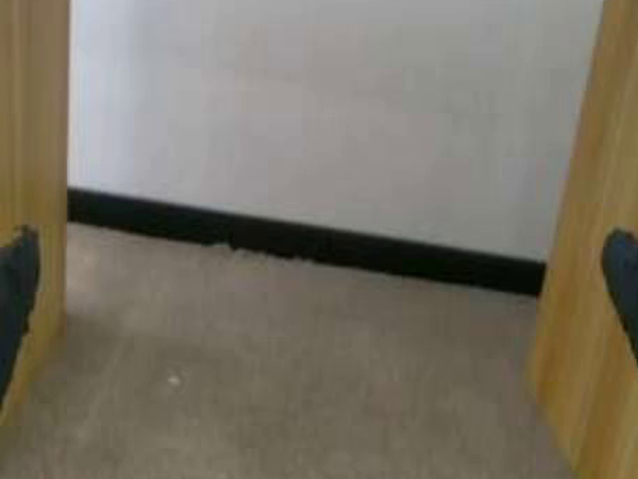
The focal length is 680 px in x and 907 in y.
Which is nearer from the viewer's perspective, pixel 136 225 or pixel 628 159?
pixel 628 159

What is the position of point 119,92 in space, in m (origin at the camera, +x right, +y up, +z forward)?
(-0.326, 0.180, 1.078)

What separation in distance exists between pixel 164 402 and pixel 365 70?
53.9 centimetres

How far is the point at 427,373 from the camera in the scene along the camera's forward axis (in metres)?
0.921

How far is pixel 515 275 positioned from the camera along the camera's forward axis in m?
1.180

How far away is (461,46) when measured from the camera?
1096 millimetres

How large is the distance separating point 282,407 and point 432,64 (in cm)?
51.7

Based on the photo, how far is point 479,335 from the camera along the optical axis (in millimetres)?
1038

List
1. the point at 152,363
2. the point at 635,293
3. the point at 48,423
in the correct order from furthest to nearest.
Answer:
1. the point at 152,363
2. the point at 48,423
3. the point at 635,293

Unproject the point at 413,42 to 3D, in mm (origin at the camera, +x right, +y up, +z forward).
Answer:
(147, 236, 1091)

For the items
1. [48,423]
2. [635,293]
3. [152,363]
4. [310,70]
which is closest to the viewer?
[635,293]

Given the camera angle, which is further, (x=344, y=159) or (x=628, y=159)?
(x=344, y=159)

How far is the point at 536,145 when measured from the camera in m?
1.139

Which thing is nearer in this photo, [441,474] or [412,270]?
[441,474]

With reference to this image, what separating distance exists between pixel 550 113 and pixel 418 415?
499 millimetres

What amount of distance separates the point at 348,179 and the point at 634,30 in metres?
0.485

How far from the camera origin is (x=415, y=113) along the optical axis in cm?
111.6

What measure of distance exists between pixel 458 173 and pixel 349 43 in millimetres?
244

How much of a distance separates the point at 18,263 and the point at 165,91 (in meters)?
1.013

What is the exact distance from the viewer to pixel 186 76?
1080 mm

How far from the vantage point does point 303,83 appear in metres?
1.094

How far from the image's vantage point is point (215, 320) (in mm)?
940

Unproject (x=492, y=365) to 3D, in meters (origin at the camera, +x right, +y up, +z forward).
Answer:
(0.241, -0.132, 0.972)
